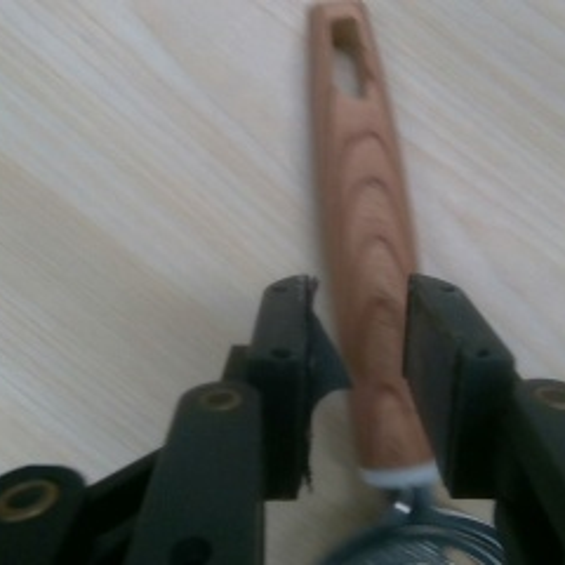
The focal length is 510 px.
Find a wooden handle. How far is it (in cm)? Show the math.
Location: (359, 168)
Edge pixels: (324, 242), (411, 230)
Apparent size = √((411 − 324)² + (242 − 230)²) = 88 px
Real size ≈ 2.4 cm
Depth = focal length × real size ÷ apparent size = 510 × 2.4 ÷ 88 = 13.9 cm
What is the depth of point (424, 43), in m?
0.147
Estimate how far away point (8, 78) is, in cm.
14.2
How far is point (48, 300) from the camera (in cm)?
14.2
